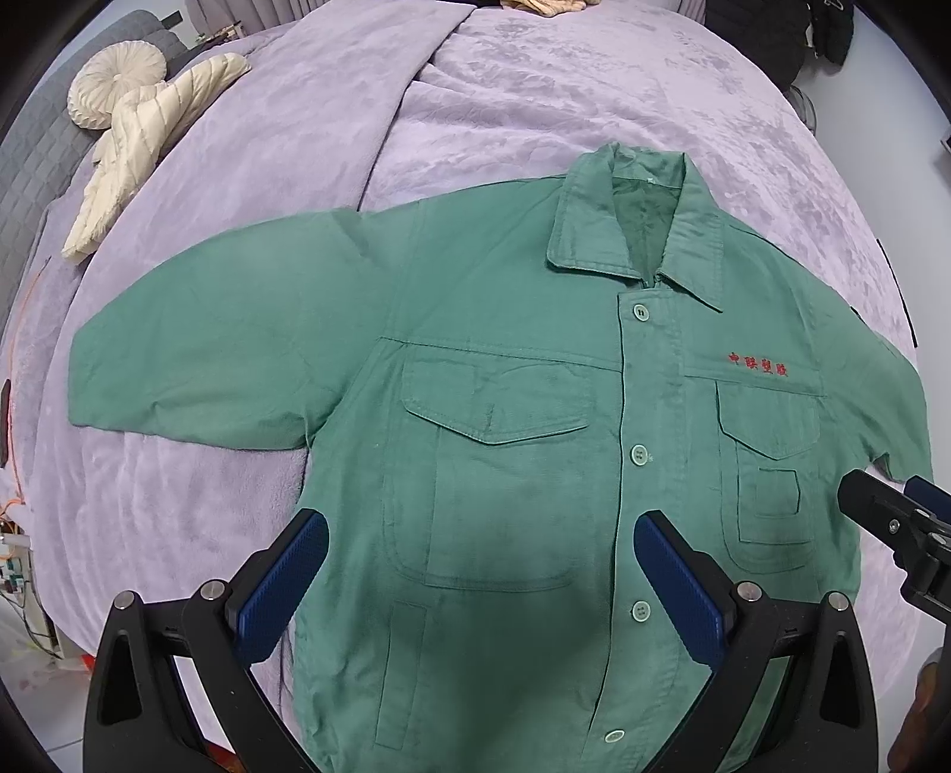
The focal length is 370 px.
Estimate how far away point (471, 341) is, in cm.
24.5
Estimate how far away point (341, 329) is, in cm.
24.3
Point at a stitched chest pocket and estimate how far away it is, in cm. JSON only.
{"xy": [487, 481], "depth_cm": 22.2}
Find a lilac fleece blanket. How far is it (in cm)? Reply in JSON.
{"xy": [513, 92], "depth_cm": 33.9}
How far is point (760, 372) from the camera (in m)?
0.241
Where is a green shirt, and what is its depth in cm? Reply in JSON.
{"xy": [503, 371], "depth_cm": 24.0}
